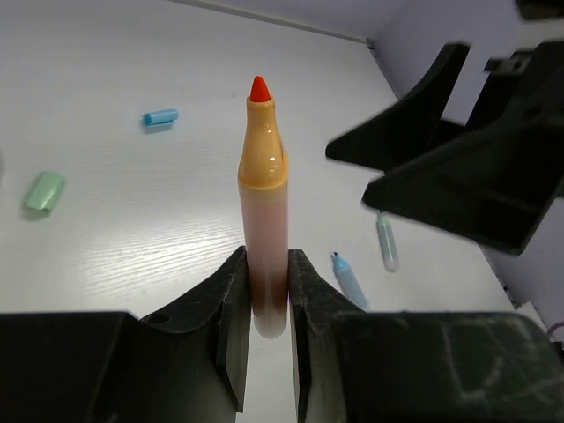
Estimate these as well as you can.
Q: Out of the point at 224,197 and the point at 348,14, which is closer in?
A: Pretty sure it's the point at 224,197.
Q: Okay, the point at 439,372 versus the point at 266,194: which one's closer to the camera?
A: The point at 439,372 is nearer.
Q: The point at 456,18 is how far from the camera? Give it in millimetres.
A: It's 739 mm away.
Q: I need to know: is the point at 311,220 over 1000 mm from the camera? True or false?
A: false
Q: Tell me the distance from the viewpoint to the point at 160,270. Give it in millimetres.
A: Its depth is about 367 mm.
